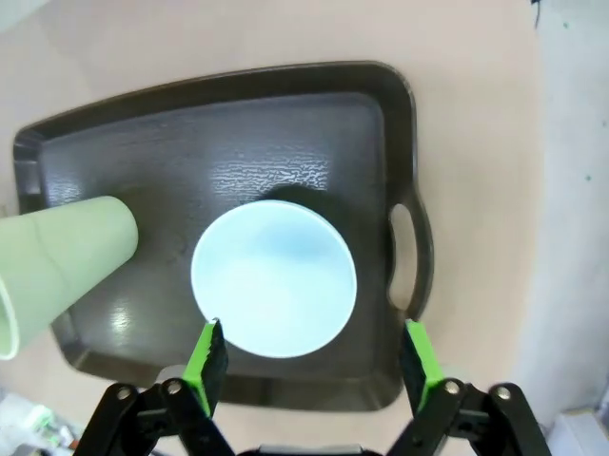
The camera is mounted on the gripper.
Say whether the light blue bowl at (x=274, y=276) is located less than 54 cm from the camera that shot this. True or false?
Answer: True.
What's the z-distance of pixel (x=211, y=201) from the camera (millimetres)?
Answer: Relative to the camera, pixel (x=211, y=201) sits at a depth of 274 mm.
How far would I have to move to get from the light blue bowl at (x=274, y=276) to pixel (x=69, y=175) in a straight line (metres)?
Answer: The distance from the light blue bowl at (x=274, y=276) to pixel (x=69, y=175) is 0.240 m.
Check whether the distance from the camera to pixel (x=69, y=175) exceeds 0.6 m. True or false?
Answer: False.
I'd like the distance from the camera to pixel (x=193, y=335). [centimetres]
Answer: Measured from the camera, pixel (x=193, y=335) is 31.3 cm away.
